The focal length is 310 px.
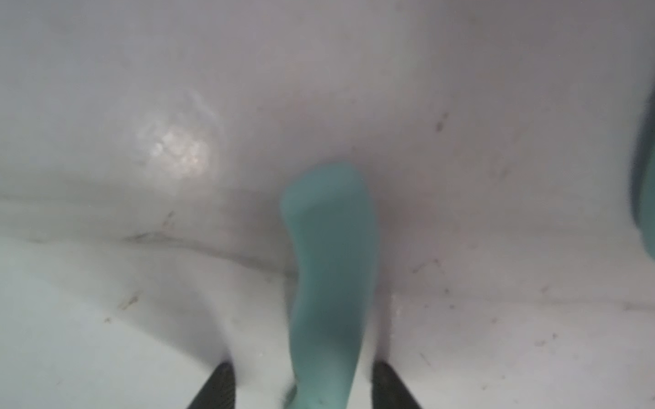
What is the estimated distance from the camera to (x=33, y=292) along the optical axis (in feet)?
0.243

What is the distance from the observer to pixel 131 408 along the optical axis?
0.327 feet

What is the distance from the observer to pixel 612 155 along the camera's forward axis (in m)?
0.066

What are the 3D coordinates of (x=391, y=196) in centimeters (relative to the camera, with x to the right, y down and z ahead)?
(1.4, -0.2, 6.8)

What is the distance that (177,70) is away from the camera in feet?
0.174

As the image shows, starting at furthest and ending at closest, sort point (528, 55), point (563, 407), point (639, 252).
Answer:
point (563, 407) > point (639, 252) > point (528, 55)

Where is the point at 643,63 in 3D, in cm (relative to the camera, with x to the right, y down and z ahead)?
(5.5, -2.3, 5.8)

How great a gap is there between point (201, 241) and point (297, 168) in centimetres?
2.8

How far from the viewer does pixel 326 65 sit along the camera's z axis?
0.054 meters

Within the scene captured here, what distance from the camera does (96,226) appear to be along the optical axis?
0.218 feet

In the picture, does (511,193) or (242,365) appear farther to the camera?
(242,365)

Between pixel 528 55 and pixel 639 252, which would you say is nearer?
pixel 528 55

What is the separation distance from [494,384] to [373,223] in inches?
2.88

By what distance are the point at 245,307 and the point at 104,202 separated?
4.1cm

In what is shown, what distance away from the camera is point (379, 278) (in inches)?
3.08

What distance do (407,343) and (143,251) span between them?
0.074 meters

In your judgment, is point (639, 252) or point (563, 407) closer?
point (639, 252)

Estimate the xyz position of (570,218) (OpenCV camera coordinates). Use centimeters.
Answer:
(5.4, 0.3, 7.3)

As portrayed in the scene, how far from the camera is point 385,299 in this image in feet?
0.268

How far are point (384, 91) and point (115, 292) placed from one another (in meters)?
0.079

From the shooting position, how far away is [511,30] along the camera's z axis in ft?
0.178

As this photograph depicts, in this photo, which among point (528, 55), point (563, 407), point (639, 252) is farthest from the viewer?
point (563, 407)
